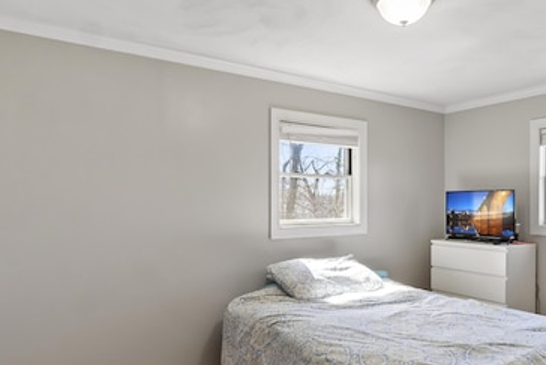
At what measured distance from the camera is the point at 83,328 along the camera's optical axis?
2898 millimetres

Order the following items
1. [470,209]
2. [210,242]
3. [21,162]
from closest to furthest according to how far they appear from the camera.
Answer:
[21,162], [210,242], [470,209]

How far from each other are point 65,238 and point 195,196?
2.87 ft

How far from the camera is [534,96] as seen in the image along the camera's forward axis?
3.86 metres

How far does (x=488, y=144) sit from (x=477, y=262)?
1254 mm

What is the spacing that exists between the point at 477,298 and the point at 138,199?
2947 millimetres

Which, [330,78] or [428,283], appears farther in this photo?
[428,283]

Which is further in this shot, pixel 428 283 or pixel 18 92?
pixel 428 283

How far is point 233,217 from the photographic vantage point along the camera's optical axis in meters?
3.44

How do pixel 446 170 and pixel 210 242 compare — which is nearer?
pixel 210 242

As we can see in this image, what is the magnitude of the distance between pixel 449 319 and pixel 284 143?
6.55 feet

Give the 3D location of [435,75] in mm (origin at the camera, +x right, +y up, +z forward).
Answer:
(1378, 889, 3633)

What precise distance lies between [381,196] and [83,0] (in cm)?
289

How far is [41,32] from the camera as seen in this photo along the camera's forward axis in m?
2.88

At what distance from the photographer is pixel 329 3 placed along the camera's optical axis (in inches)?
95.2

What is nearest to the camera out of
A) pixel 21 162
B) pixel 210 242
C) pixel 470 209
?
pixel 21 162

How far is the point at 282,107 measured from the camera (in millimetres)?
3725

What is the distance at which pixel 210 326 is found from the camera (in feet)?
10.8

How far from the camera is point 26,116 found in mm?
2831

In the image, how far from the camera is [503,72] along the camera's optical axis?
11.4 feet

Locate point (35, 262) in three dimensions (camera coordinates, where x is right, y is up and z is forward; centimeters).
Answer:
(-141, -49, 279)

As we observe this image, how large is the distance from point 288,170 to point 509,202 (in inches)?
79.0

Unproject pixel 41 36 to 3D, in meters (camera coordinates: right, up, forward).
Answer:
(-1.37, 0.86, 2.90)
